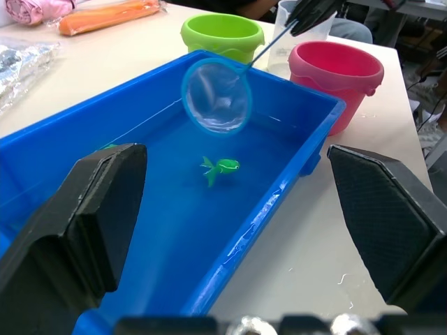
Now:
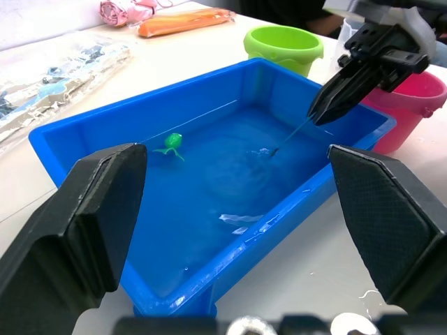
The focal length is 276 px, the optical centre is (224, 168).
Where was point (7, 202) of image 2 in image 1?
out of view
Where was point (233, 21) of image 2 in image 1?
[165, 12]
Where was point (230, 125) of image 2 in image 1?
[180, 125]
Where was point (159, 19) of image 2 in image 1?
[81, 14]
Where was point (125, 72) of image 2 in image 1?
[50, 78]
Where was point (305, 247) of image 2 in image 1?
[280, 244]
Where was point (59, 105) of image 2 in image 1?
out of view
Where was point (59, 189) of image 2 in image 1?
on the gripper
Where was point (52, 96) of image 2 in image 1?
out of view
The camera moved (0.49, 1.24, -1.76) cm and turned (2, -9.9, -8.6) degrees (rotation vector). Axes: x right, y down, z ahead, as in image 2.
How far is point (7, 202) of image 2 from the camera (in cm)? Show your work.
Same point in image 1: out of view, so can't triangulate
Estimated depth ≈ 25.6 cm
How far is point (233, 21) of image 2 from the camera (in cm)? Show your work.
Same point in image 1: (165, 12)
Lens distortion: small
Corrected for the turn = (165, 12) rotated by (-2, 9.9, 8.6) degrees = (236, 23)
Parallax in x = 236 − 233 = 3 px, too small to triangulate
Estimated depth ≈ 75.0 cm
